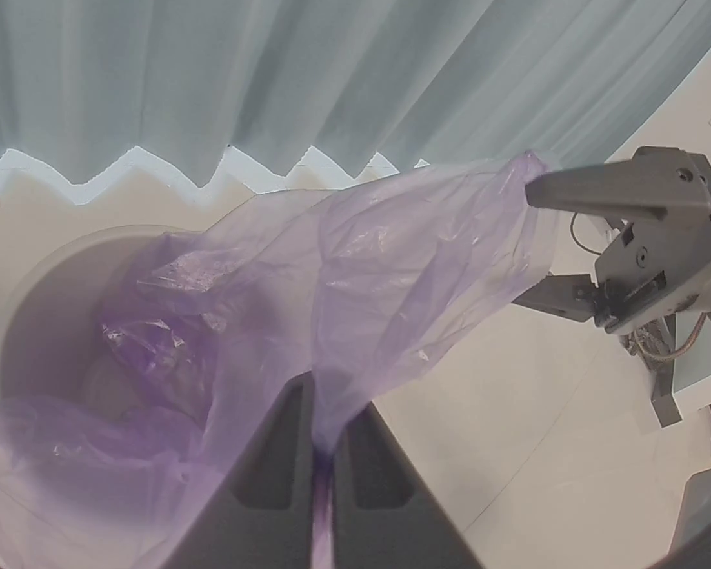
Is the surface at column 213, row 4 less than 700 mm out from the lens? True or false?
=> True.
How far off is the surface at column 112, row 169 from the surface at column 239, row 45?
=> 338 mm.
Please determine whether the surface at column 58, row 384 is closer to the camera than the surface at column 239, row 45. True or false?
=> True.
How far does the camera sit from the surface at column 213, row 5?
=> 281 mm.
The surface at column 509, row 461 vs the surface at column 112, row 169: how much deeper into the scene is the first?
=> 171 mm.
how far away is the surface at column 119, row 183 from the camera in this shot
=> 466 mm.
